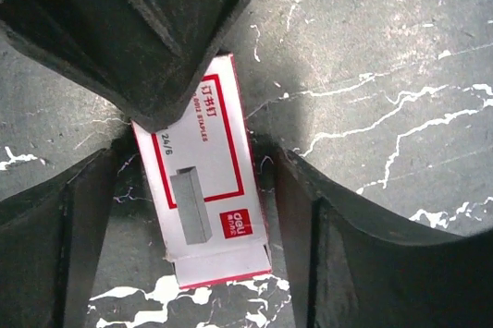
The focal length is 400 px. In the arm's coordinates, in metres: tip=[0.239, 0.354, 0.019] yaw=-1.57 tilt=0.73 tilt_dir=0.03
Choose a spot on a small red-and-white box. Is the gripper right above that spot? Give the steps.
Small red-and-white box: pixel (204, 162)
Spot straight below the gripper: (192, 157)
Offset right in the picture ≈ 0.005 m
Offset up in the picture ≈ 0.001 m
Picture right, in the arm's axes = (cos(yaw), sin(yaw)) = (cos(-1.57), sin(-1.57)) = (0.001, -1.000)
Picture up, in the arm's axes = (-sin(yaw), cos(yaw)) = (1.000, 0.001)
Move = offset right · picture right + offset up · picture up = 0.005 · (0.001, -1.000) + 0.001 · (1.000, 0.001) = (0.001, -0.005) m
Target = tip + move = (0.239, 0.354) + (0.001, -0.005) = (0.240, 0.349) m
Length of the move = √(0.001² + (-0.005)²) = 0.005 m
Lined up (within 0.02 m)? 0.005 < 0.02, so yes
